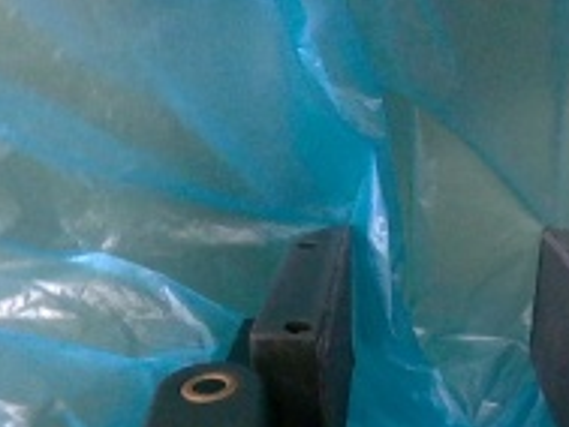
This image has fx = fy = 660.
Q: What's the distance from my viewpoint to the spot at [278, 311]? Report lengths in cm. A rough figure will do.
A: 8
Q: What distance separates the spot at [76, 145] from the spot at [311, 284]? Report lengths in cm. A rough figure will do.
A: 12
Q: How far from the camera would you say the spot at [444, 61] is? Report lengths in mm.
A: 171
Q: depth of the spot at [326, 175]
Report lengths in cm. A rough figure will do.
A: 17
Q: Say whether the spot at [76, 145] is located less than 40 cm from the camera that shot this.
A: yes
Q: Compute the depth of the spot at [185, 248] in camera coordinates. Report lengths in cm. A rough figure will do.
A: 18
